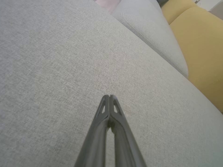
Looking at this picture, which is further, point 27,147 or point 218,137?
point 218,137

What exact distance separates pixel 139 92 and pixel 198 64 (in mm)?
748

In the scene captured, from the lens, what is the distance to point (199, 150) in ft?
0.723

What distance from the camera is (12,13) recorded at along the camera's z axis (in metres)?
0.151

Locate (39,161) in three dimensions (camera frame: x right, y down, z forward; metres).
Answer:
(-0.064, 0.069, 0.094)

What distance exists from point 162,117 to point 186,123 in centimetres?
8.1

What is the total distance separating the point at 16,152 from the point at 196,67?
3.004ft

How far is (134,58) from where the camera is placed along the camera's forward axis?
0.258 metres

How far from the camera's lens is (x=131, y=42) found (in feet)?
1.015

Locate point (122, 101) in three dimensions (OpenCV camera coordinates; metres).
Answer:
(0.016, 0.028, 0.173)

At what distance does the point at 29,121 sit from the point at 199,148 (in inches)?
11.89

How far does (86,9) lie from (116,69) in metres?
0.179

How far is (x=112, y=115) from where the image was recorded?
77 millimetres

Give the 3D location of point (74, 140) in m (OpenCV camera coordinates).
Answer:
(-0.039, 0.060, 0.115)

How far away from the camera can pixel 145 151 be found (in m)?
0.153

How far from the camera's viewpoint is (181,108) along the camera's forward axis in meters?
0.258

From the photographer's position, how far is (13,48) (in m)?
0.125

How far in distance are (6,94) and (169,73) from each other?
36.4 cm

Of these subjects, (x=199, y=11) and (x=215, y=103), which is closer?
(x=215, y=103)

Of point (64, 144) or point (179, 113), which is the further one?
point (179, 113)

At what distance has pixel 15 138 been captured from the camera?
0.091 m

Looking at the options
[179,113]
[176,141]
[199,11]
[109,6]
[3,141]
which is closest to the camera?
[3,141]

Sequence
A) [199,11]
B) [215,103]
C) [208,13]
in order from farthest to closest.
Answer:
1. [199,11]
2. [208,13]
3. [215,103]
